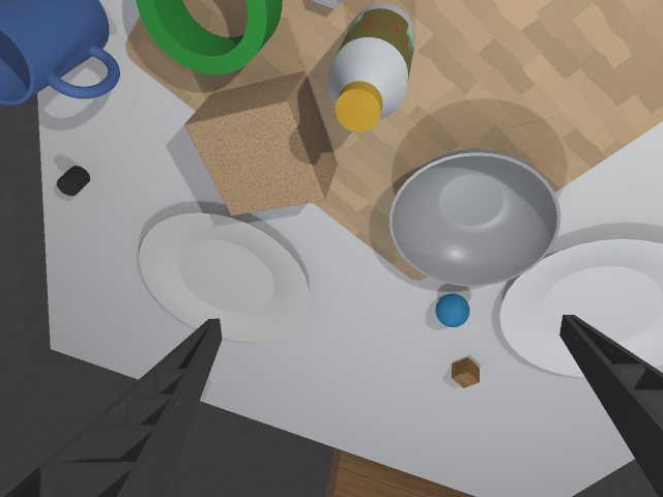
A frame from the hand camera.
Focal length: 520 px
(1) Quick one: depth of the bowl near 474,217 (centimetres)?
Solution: 53.9
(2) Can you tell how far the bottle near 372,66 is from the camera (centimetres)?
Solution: 34.6
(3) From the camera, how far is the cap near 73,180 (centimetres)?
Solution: 58.5
